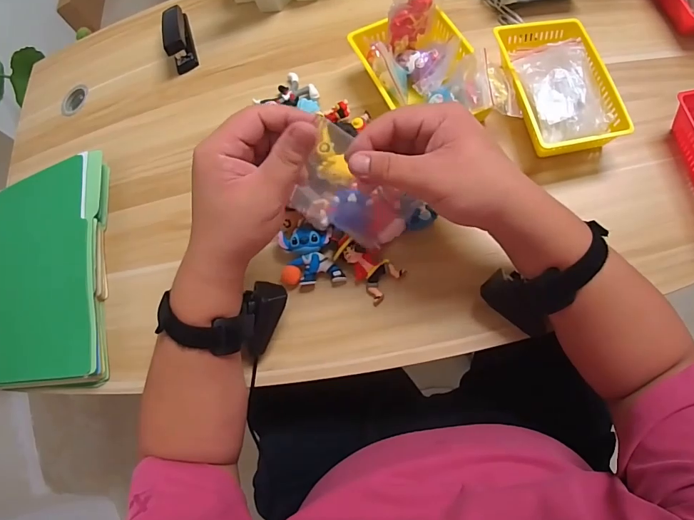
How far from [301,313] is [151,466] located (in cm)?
21.7

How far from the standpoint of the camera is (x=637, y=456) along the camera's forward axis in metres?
0.28

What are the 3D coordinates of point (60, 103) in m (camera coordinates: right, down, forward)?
(-0.475, -0.248, 0.578)

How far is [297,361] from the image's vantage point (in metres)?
0.43

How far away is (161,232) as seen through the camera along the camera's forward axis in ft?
1.66

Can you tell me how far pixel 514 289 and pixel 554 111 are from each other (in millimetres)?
190

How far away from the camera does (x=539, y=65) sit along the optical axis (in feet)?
1.29

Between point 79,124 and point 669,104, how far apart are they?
83.7cm

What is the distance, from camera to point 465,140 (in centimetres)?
30.4

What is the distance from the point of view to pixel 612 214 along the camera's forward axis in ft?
1.36

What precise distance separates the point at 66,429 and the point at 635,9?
185.5cm

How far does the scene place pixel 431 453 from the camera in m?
0.38

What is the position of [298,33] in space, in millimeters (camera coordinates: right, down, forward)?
(-62, -298, 521)

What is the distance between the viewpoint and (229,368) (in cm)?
37.8

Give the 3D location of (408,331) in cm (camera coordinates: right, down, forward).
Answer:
(5.9, 6.9, 41.8)

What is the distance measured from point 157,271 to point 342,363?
0.832 feet

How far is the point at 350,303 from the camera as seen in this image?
0.43 meters

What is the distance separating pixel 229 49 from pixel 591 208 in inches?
19.65
